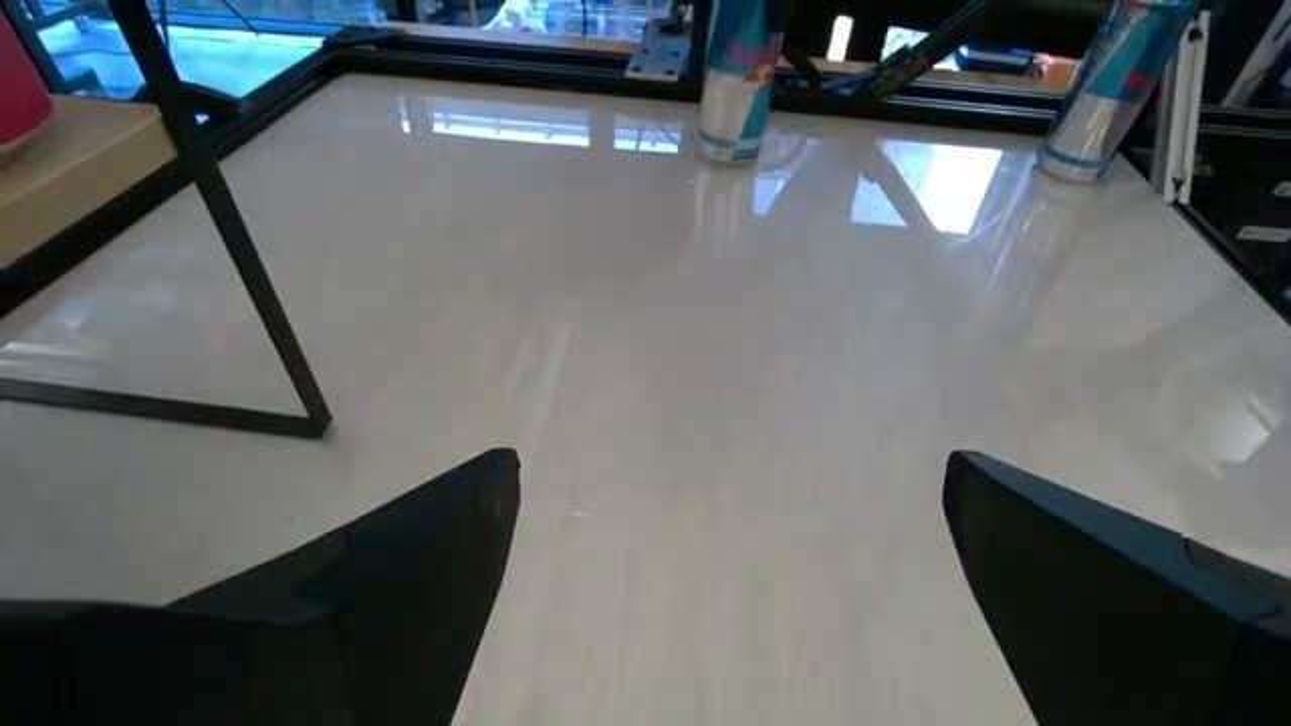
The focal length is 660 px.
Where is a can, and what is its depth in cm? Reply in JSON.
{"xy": [1122, 39], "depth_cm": 47.1}
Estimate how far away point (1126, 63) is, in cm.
47.7
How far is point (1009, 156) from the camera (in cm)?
56.4
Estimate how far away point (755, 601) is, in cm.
24.6
